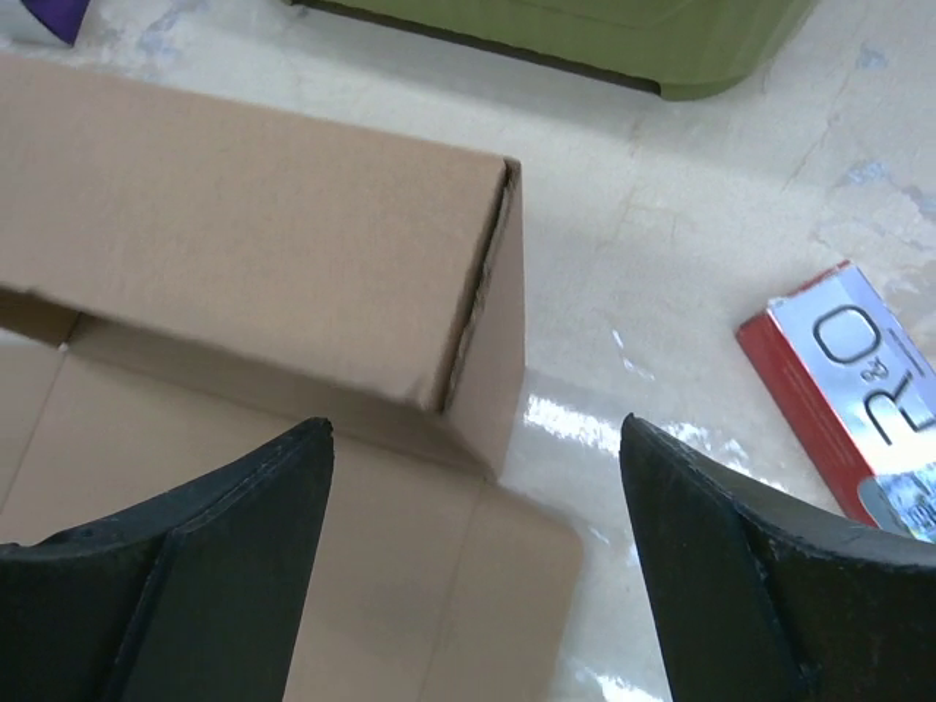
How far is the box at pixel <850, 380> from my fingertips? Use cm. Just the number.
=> 18.5
